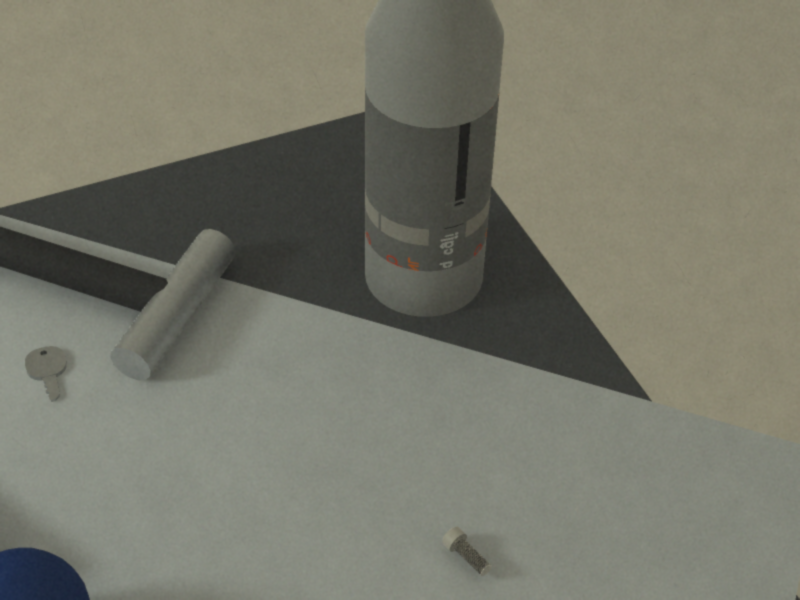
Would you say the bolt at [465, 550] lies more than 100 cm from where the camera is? No.
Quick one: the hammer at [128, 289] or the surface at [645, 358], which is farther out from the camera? The surface at [645, 358].
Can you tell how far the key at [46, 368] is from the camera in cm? 79.6 cm.
